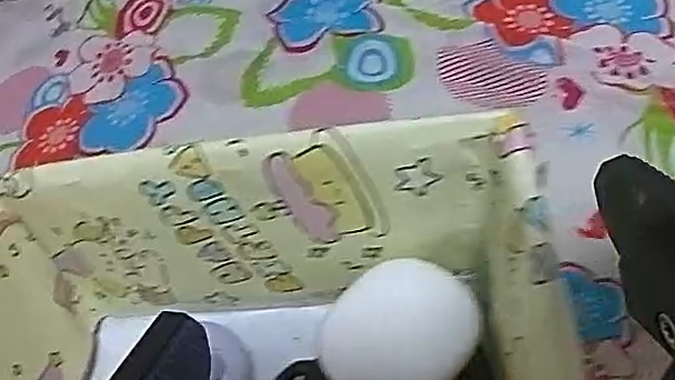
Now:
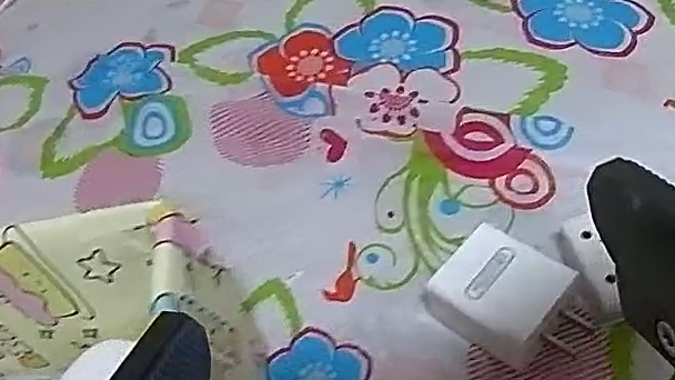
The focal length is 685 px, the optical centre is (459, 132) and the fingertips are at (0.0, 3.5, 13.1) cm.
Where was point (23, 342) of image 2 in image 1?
[283, 262]
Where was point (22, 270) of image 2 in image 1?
[324, 178]
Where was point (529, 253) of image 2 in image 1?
out of view
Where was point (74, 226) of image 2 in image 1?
[399, 132]
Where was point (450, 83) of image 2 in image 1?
[670, 47]
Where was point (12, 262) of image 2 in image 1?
[315, 169]
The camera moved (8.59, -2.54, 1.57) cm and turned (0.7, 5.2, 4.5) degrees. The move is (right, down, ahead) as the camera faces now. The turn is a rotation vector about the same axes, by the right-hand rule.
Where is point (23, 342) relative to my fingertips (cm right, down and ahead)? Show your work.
In image 1: (283, 262)
Lens distortion: too large to triangulate
Depth by eye ≈ 21.3 cm
Right of the camera ≈ -16.6 cm
Down from the camera ≈ 8.0 cm
From the fingertips = (right, down, depth) - fingertips = (-16.6, 8.0, 21.3) - (0.0, 3.5, 13.1) = (-16.6, 4.5, 8.2) cm
Between the fingers? no
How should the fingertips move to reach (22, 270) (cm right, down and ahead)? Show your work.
In image 1: (324, 178)
Lens distortion: too large to triangulate
Depth by eye ≈ 19.2 cm
Right of the camera ≈ -14.6 cm
Down from the camera ≈ 4.6 cm
From the fingertips = (right, down, depth) - fingertips = (-14.6, 4.6, 19.2) - (0.0, 3.5, 13.1) = (-14.6, 1.1, 6.1) cm
Between the fingers? no
